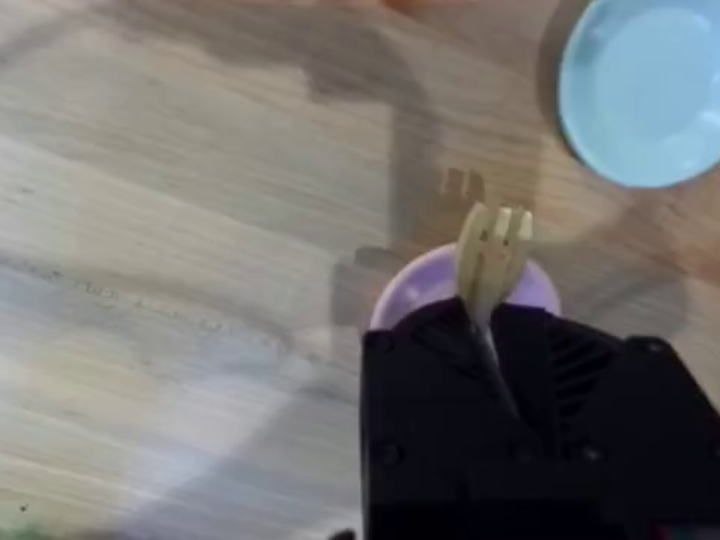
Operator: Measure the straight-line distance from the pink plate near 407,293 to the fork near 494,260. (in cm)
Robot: 3.7cm.
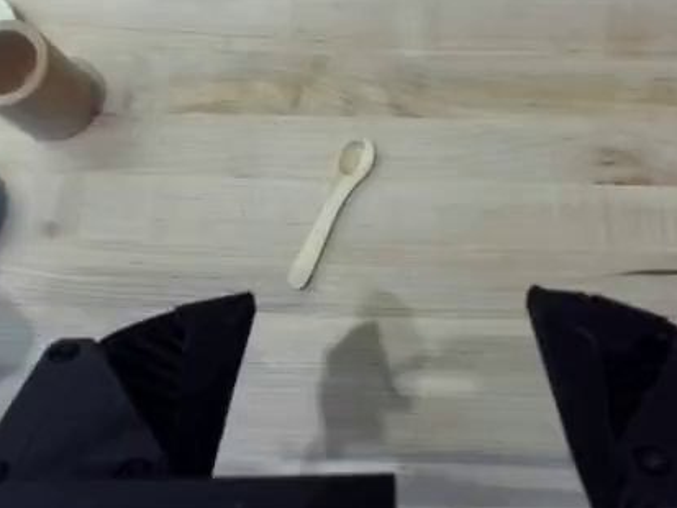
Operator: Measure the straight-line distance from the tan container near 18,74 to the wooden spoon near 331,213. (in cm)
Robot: 22.3cm.
